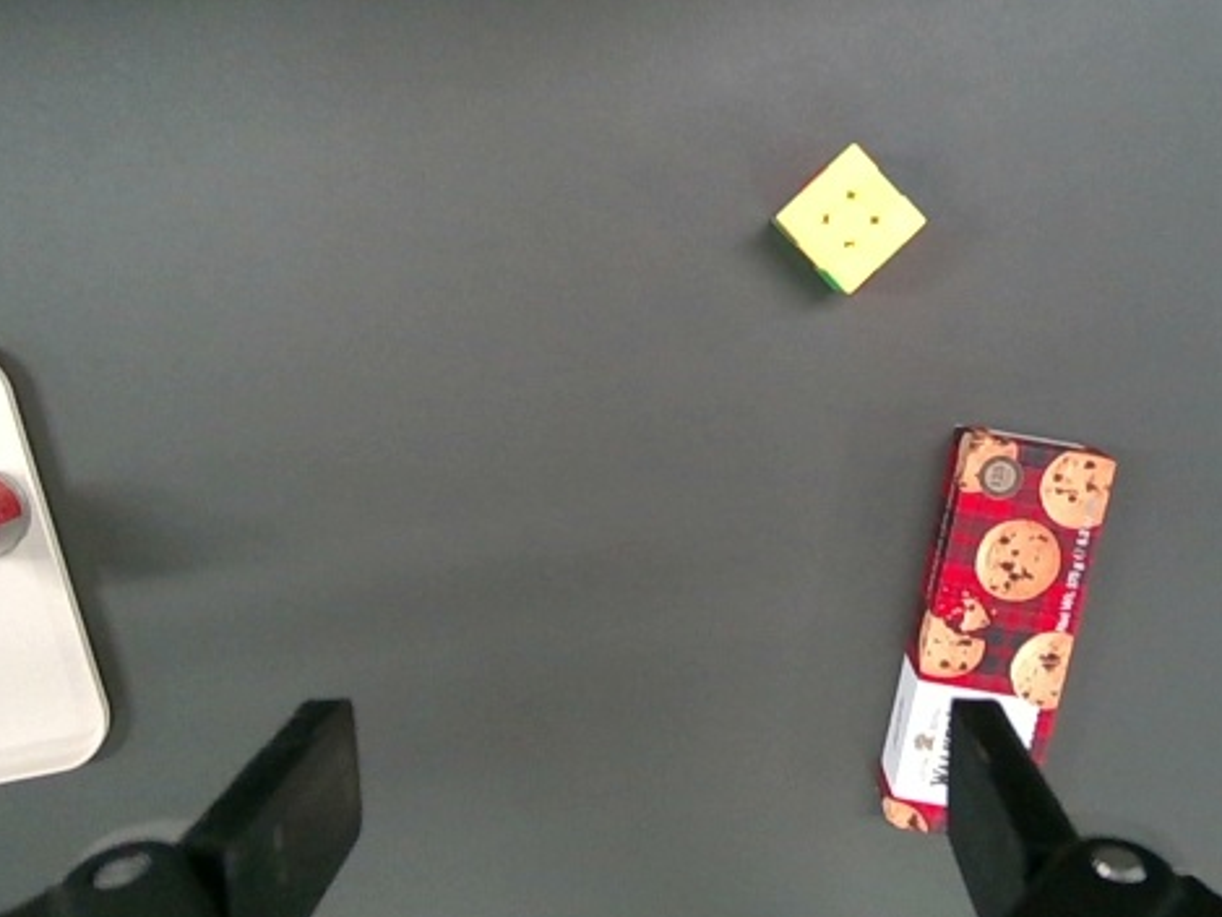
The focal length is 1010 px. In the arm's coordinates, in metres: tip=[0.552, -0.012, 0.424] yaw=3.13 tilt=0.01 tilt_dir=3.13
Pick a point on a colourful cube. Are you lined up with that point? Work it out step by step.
Colourful cube: at (845, 217)
Going straight down, the gripper lands at: (681, 368)
Offset right in the image: about 0.088 m
Offset up in the image: about 0.085 m
Image right, in the arm's axes = (cos(yaw), sin(yaw)) = (cos(3.13), sin(3.13)) = (-1.000, 0.012)
Image up, in the arm's axes = (-sin(yaw), cos(yaw)) = (-0.012, -1.000)
Move = offset right * image right + offset up * image up = 0.088 * (-1.000, 0.012) + 0.085 * (-0.012, -1.000) = (-0.089, -0.084) m
Target = tip + move = (0.552, -0.012) + (-0.089, -0.084) = (0.463, -0.096) m
Length of the move = sqrt((-0.089)^2 + (-0.084)^2) = 0.122 m
Lined up (within 0.02 m)? 0.122 >= 0.02, so no
